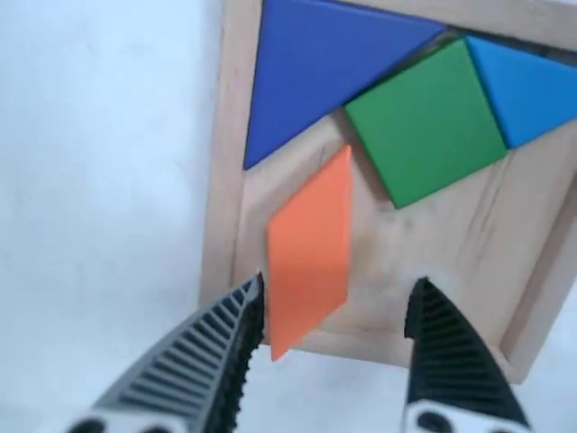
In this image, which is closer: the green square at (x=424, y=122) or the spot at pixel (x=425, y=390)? The spot at pixel (x=425, y=390)
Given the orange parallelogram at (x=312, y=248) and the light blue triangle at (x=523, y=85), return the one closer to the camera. The light blue triangle
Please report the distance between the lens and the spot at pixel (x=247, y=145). About 11.8 centimeters
